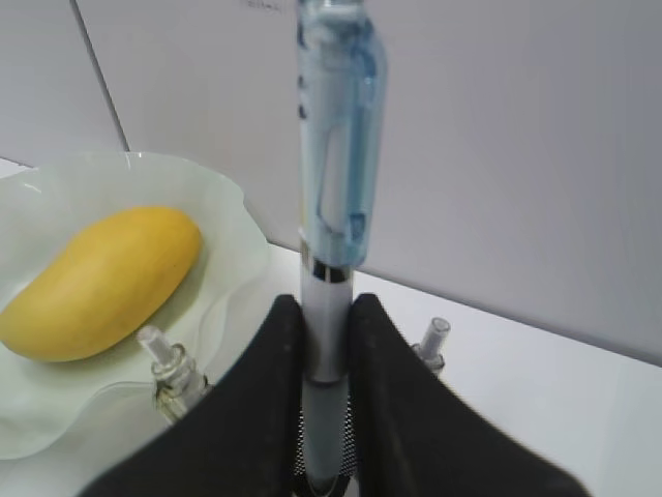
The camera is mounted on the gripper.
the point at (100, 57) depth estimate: 12 inches.
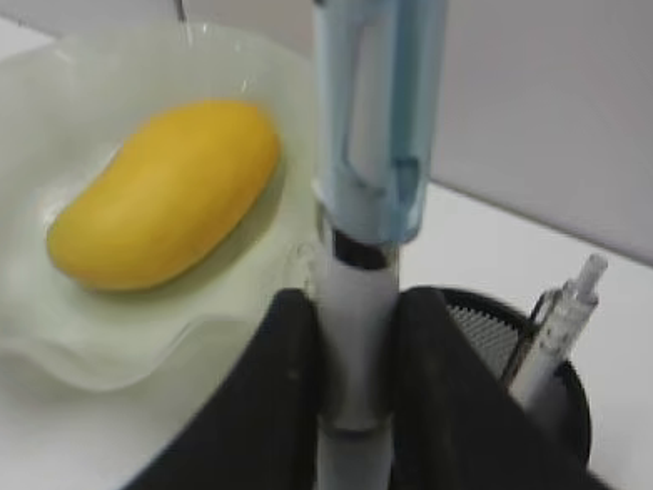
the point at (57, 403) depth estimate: 14 inches.
